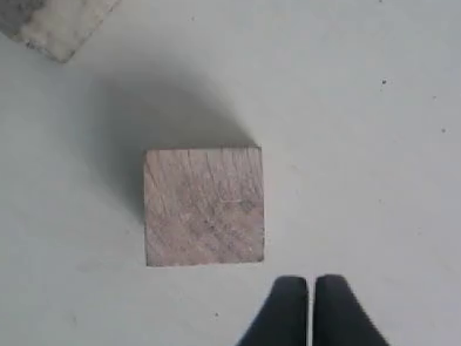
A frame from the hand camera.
Can I get the width of the smallest cube? Use millimeters. 37 mm.
